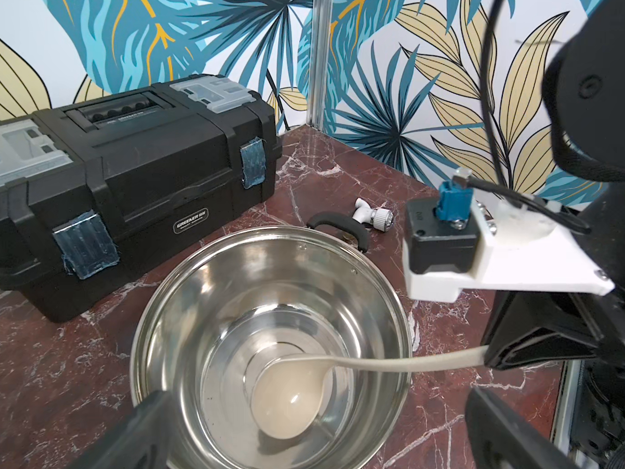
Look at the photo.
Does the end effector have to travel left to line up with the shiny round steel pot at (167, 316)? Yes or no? yes
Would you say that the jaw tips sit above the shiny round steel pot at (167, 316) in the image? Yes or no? No.
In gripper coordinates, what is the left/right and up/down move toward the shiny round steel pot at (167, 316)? Move the gripper 6.1 inches to the left and 5.0 inches down.
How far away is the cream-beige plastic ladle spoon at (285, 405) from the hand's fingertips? That's about 10.3 inches.
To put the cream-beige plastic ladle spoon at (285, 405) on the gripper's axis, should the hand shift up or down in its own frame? Move down.
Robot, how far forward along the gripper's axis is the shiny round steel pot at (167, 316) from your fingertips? I'd say 7.0 inches.
